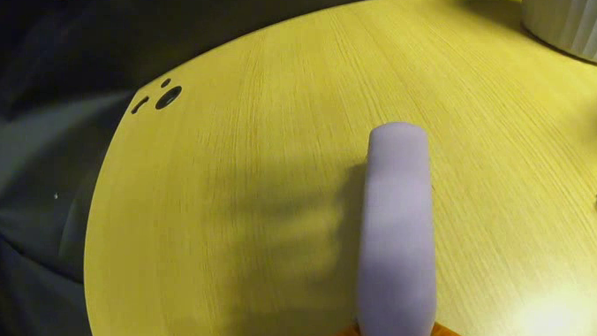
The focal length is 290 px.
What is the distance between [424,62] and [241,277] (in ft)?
0.906

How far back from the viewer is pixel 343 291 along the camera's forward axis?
159 mm

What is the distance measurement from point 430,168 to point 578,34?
0.870ft

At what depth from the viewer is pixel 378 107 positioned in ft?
0.765

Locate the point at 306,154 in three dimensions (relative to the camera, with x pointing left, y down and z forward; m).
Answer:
(-0.007, -0.013, 0.231)

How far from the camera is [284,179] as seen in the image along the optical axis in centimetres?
22.5

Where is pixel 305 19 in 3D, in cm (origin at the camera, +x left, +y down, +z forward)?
(1.1, -26.2, 38.9)

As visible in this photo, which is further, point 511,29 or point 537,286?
point 511,29

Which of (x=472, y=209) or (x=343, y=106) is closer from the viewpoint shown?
(x=472, y=209)

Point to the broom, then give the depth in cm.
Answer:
[397, 227], 11.4 cm

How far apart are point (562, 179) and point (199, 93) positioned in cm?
41.8

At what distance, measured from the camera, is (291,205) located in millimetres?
209

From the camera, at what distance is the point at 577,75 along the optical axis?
0.175 metres

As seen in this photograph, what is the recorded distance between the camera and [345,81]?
267 millimetres

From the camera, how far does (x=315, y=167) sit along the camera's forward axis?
0.722ft

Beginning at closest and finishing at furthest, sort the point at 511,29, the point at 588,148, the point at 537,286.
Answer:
the point at 537,286 < the point at 588,148 < the point at 511,29

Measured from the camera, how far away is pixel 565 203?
12.5 centimetres

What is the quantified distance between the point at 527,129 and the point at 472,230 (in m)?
0.112
